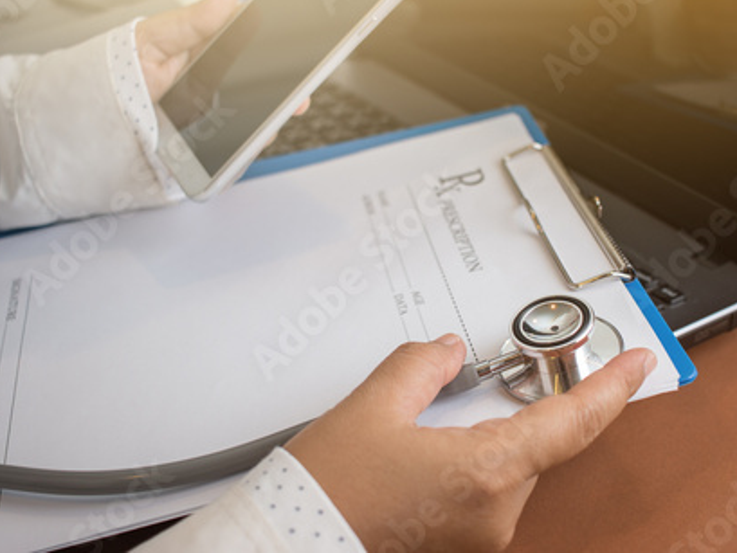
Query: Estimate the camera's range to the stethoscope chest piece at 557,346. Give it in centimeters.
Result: 41.9 centimeters
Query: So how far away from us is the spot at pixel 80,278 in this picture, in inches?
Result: 21.6 inches
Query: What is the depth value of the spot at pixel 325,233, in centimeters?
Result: 55.4 centimeters
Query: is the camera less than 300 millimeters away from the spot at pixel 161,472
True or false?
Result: false
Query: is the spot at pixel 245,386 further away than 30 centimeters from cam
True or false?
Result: true
